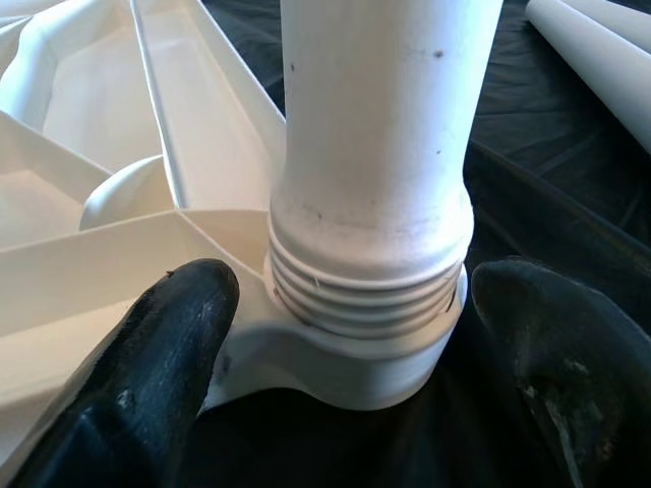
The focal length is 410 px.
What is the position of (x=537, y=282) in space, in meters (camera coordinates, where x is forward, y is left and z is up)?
(0.078, -0.040, -0.009)

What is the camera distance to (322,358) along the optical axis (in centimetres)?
10.0

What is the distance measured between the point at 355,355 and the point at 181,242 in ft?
0.227

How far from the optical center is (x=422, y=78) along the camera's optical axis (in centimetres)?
6.4

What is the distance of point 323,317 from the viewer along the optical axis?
3.60 inches

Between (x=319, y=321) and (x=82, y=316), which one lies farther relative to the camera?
(x=82, y=316)

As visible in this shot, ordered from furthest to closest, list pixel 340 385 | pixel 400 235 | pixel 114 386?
pixel 340 385 > pixel 400 235 > pixel 114 386

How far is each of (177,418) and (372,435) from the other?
0.066 metres

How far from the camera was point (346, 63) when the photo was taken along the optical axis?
65 mm

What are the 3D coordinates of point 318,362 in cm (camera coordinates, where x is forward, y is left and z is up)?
(10.3, 0.2, -3.1)

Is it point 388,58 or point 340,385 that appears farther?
point 340,385

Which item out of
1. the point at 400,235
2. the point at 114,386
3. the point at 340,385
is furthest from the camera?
the point at 340,385

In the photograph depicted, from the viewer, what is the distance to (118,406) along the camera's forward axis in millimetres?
56

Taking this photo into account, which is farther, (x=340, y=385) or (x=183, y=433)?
(x=340, y=385)

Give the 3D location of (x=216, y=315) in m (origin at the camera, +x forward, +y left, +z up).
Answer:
(0.081, 0.022, -0.016)

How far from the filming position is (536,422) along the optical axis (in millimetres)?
80

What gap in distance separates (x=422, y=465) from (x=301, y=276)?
0.063m

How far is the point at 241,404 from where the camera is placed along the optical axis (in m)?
0.119

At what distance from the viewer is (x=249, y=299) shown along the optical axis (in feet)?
0.346

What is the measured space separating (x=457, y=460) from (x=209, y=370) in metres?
0.072

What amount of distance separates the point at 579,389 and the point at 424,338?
0.036 meters

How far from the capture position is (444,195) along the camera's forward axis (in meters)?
0.082

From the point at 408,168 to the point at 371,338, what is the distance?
0.041 m
